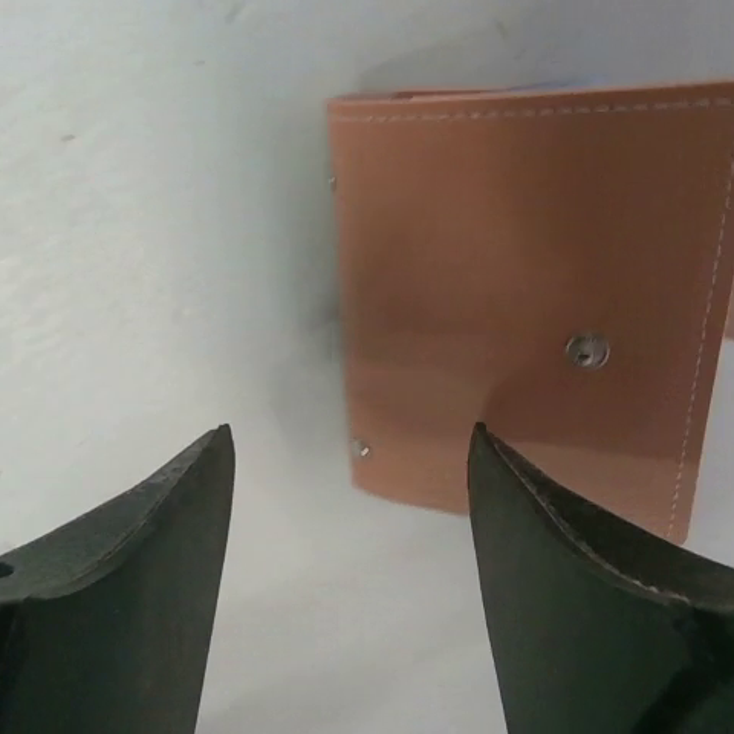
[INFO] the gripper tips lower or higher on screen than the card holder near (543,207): Lower.
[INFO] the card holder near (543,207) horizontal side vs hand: Right.
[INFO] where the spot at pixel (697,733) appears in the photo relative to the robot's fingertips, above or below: Below.
